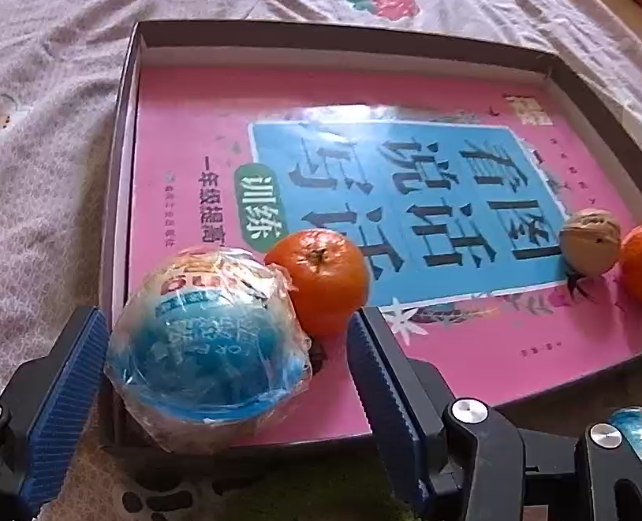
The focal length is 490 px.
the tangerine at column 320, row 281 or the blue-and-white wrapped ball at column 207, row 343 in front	The blue-and-white wrapped ball
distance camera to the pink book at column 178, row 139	22.1cm
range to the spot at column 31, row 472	6.0cm
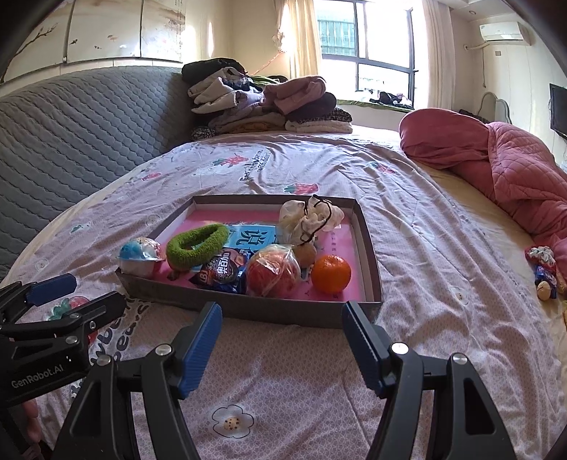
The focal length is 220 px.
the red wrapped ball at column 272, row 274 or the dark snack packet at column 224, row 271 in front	The red wrapped ball
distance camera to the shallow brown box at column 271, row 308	18.5cm
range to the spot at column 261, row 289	18.2cm
